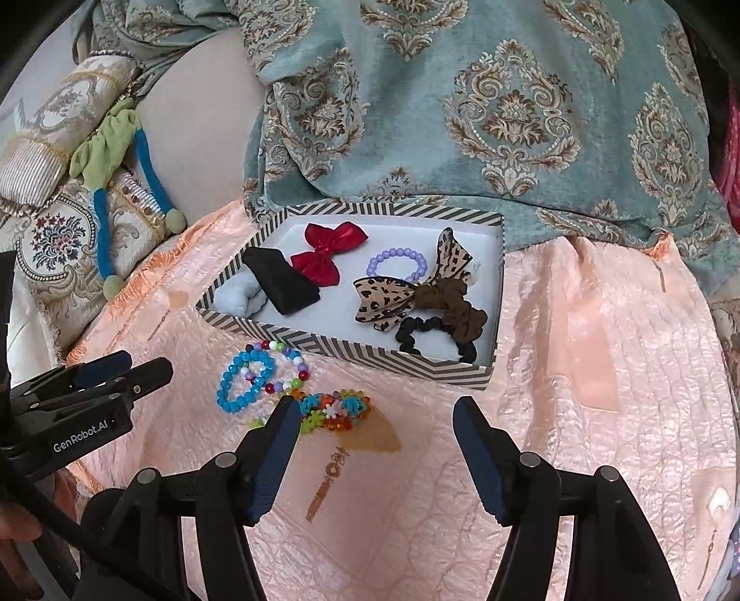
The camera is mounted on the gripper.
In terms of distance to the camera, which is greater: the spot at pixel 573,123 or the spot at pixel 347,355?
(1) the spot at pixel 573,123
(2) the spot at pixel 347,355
1
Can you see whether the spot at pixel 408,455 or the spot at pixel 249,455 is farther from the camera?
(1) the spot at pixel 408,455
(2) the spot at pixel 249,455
1
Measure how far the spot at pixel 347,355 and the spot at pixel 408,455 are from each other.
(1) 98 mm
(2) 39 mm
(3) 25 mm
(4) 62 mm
1
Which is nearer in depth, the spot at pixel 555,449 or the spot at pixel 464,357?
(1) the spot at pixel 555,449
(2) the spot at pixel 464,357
1
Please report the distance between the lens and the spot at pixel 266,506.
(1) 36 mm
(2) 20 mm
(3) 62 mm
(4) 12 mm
3
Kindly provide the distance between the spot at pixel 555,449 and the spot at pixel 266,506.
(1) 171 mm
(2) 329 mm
1
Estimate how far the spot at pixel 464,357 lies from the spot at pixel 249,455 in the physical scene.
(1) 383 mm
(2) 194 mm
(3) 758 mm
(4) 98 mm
2
